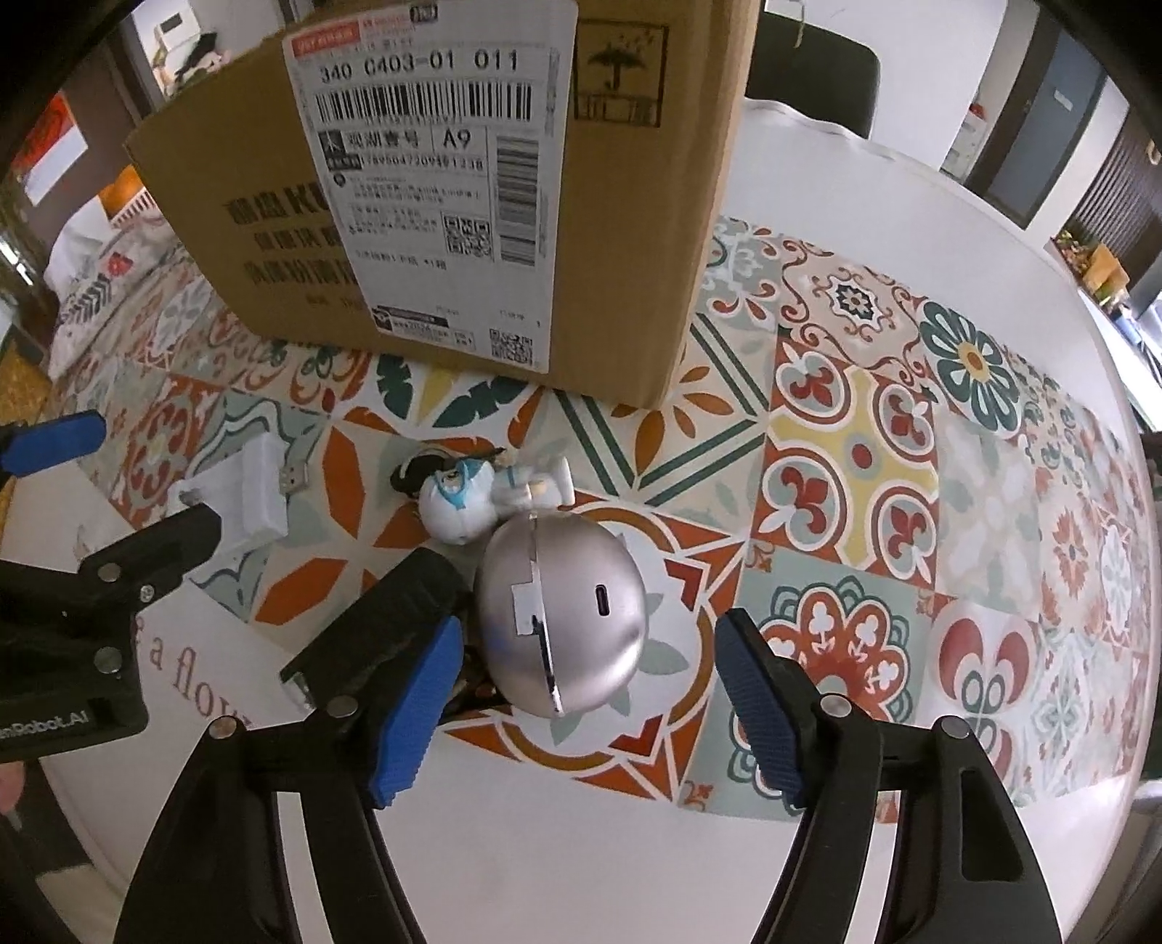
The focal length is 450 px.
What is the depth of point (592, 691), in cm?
11.8
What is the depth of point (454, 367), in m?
0.18
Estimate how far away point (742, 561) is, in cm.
15.4
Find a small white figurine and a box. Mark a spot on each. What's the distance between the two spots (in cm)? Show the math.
Small white figurine: pixel (465, 499), depth ≈ 13.5 cm
Box: pixel (268, 188), depth ≈ 9.0 cm
Difference in the image plane ≈ 12.0 cm
Depth difference = 13.5 − 9.0 = 4.5 cm
Straight-line distance = √(difference in the image plane² + depth difference²) = √(12.0² + 4.5²) = 12.8 cm
